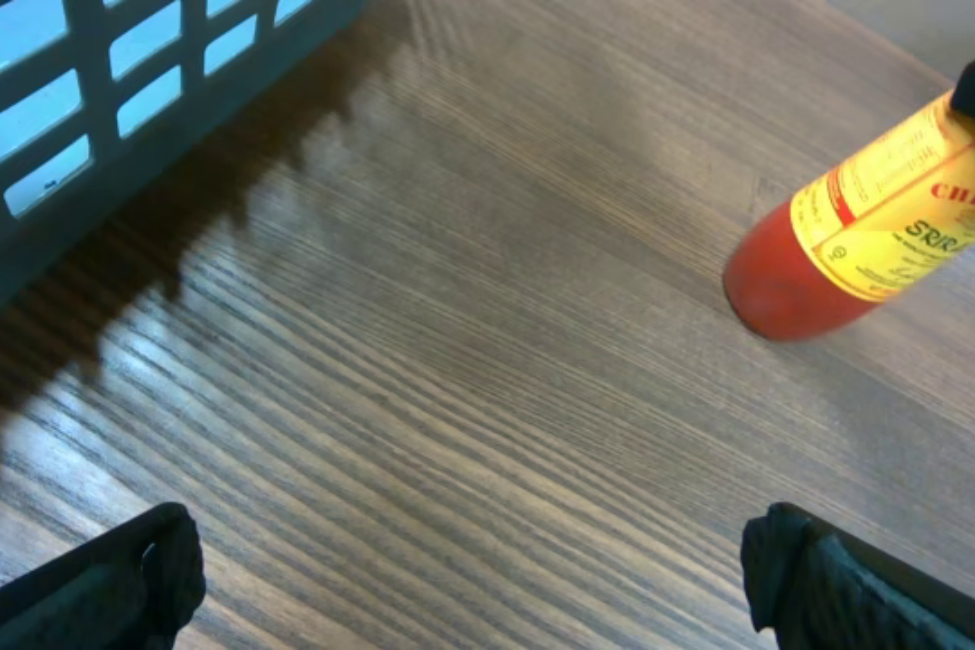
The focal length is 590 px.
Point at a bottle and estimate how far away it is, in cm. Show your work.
Location: (907, 204)
Edge pixels: (877, 141), (958, 253)
Size in pixels = √((958 - 877)² + (253 - 141)²) = 138 px
Real size ≈ 5.3 cm
Distance = focal length × real size / size in pixels = 590 × 5.3 / 138 = 22.7 cm
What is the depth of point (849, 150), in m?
0.40
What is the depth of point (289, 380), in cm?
19.9
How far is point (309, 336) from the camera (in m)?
0.21
